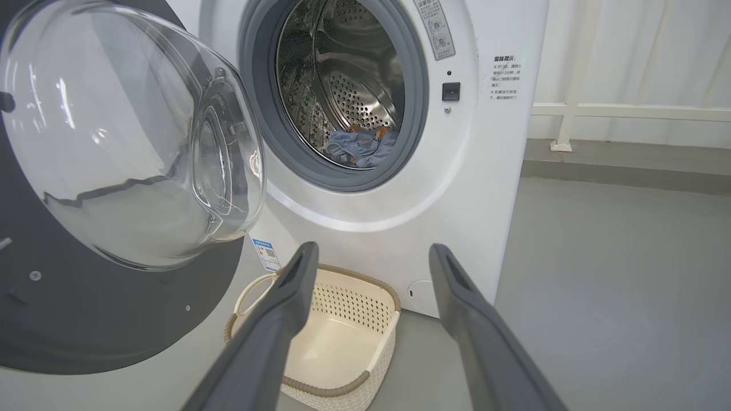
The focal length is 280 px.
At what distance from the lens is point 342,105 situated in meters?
0.737

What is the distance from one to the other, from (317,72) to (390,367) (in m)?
0.678

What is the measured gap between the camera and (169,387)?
517mm

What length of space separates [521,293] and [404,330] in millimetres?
272

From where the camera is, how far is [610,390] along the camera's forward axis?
421mm

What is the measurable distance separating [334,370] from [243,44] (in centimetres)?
58.2

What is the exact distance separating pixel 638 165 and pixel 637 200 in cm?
12.2

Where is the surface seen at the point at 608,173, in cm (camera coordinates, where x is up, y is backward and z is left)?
(10.1, -93.0, -82.8)

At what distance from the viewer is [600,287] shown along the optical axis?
1.958ft

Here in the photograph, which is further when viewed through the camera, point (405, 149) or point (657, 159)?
point (657, 159)

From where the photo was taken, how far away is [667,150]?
0.925m

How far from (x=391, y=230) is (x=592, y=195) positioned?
0.831 meters

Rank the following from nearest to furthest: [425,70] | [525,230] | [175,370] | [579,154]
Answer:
[425,70] → [175,370] → [525,230] → [579,154]

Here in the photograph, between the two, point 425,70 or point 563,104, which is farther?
point 563,104

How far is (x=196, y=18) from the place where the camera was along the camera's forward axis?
412 millimetres

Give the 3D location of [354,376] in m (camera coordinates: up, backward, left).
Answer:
(-0.316, -0.506, 0.020)

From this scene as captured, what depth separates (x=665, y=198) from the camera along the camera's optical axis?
33.55 inches

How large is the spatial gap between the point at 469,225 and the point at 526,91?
192mm

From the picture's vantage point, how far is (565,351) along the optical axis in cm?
48.5

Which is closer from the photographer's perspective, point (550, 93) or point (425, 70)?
point (425, 70)

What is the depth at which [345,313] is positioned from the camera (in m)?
0.594

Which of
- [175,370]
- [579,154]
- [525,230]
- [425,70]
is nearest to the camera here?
[425,70]

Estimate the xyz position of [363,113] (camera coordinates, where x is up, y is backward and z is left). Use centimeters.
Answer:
(23.7, -74.2, 0.5)
